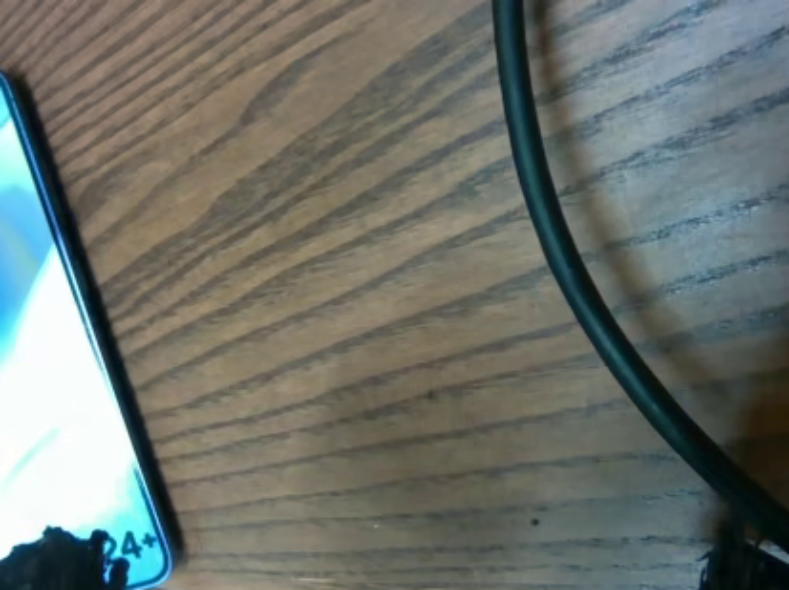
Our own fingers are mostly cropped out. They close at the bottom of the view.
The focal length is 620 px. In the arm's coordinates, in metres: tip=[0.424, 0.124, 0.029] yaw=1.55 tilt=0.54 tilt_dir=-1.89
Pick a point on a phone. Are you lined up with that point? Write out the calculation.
Phone: pixel (6, 421)
Where the gripper would land: (502, 465)
Gap right in the image: about -0.144 m
Gap up in the image: about -0.013 m (as if seen from straight overhead; perspective puts the point's pixel above the landing spot)
Image right, in the arm's axes = (cos(yaw), sin(yaw)) = (cos(1.55), sin(1.55)) = (0.021, 1.000)
Image up, in the arm's axes = (-sin(yaw), cos(yaw)) = (-1.000, 0.021)
Move = gap right * image right + gap up * image up = -0.144 * (0.021, 1.000) + (-0.013) * (-1.000, 0.021) = (0.010, -0.144) m
Goal = tip + move = (0.424, 0.124) + (0.010, -0.144) = (0.434, -0.020) m
Distance to move = sqrt(0.010^2 + (-0.144)^2) = 0.144 m
Lined up (within 0.02 m)? 0.144 >= 0.02, so no
